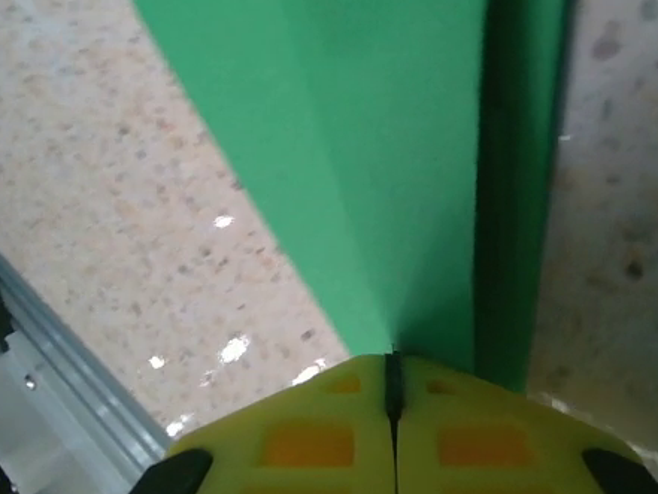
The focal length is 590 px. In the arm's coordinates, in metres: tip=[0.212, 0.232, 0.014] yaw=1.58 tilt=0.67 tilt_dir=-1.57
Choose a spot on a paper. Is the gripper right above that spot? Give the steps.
Paper: pixel (385, 90)
Where the gripper would land: (420, 362)
Error right in the image ≈ -0.007 m
Error up in the image ≈ 0.046 m
Image right, in the arm's axes = (cos(yaw), sin(yaw)) = (cos(1.58), sin(1.58)) = (-0.009, 1.000)
Image up, in the arm's axes = (-sin(yaw), cos(yaw)) = (-1.000, -0.009)
Move = error right * image right + error up * image up = -0.007 * (-0.009, 1.000) + 0.046 * (-1.000, -0.009) = (-0.046, -0.007) m
Target = tip + move = (0.212, 0.232) + (-0.046, -0.007) = (0.166, 0.225) m
Distance to move = sqrt((-0.046)^2 + (-0.007)^2) = 0.047 m
Lined up (within 0.02 m)? 0.047 >= 0.02, so no
